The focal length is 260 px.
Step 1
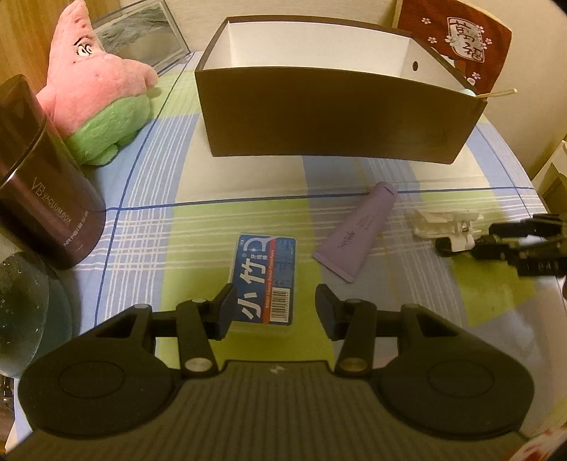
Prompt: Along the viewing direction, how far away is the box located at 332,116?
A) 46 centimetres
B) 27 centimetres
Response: B)

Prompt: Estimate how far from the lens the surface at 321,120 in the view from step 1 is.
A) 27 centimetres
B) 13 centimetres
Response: A)

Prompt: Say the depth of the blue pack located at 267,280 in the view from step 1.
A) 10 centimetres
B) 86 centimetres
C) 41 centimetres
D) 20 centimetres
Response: D)

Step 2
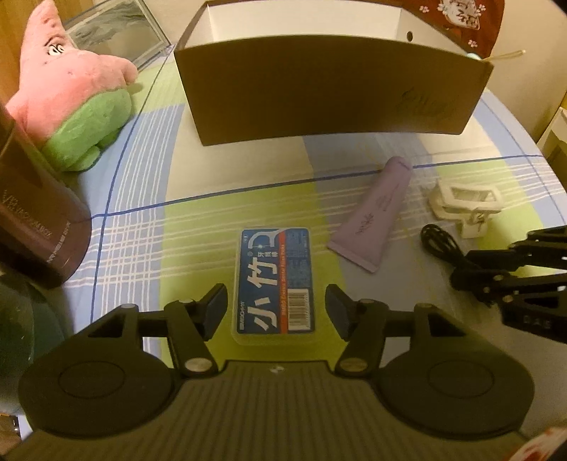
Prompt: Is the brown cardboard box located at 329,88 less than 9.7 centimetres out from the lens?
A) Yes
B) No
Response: B)

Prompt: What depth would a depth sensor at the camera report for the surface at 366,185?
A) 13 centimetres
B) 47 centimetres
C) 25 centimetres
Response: C)

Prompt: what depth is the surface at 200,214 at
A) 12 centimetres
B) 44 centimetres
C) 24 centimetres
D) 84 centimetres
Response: C)

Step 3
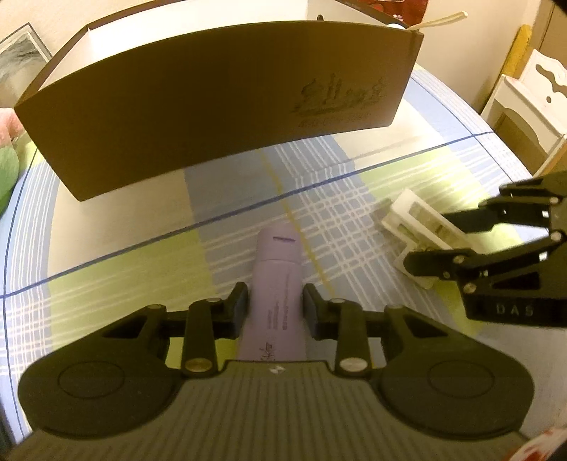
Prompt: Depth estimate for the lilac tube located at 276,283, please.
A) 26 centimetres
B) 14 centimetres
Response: B)

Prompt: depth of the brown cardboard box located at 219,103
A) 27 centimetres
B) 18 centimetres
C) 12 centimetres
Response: B)

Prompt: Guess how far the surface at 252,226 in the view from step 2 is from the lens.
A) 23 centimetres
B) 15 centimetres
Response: A)

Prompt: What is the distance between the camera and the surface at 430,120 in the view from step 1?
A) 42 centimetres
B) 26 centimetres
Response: B)

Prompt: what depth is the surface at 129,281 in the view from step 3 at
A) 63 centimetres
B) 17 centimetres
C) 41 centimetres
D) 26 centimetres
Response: B)

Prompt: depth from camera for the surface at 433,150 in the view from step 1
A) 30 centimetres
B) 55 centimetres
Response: A)

